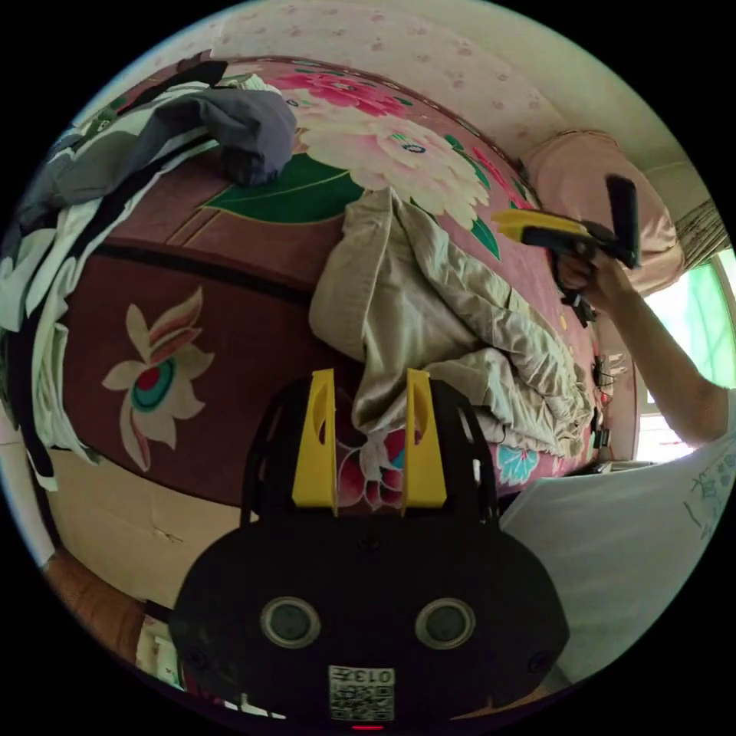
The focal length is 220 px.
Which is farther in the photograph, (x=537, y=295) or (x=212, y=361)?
(x=537, y=295)

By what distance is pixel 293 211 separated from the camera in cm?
20.4

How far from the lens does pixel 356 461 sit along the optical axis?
20.7 centimetres

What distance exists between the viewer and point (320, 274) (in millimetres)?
209

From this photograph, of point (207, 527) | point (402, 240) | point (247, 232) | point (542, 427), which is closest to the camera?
point (207, 527)

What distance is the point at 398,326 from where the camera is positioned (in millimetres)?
196

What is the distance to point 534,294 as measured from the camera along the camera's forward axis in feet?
1.51

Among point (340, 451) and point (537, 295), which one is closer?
point (340, 451)

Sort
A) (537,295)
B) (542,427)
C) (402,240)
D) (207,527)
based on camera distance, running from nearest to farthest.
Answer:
(207,527) < (402,240) < (542,427) < (537,295)

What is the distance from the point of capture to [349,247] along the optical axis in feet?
0.60

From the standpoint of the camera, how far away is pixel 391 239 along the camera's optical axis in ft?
0.73

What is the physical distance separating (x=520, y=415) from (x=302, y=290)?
33.8 cm

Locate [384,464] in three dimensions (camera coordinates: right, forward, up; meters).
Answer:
(0.012, 0.220, -0.097)

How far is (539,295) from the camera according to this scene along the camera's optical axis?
47.9cm

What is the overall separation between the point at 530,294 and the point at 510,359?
0.31m

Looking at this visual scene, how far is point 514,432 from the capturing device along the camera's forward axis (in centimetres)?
28.7

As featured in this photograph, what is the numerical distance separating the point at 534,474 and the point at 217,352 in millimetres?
608

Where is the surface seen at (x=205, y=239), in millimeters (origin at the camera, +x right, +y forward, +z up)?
(-175, 158, 140)

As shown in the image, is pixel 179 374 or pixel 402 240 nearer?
pixel 179 374

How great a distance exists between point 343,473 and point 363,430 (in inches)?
2.26

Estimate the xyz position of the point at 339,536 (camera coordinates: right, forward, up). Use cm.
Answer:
(-0.9, 4.6, -4.2)

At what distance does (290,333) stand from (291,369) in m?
0.03

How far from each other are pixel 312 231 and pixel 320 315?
11.7 cm
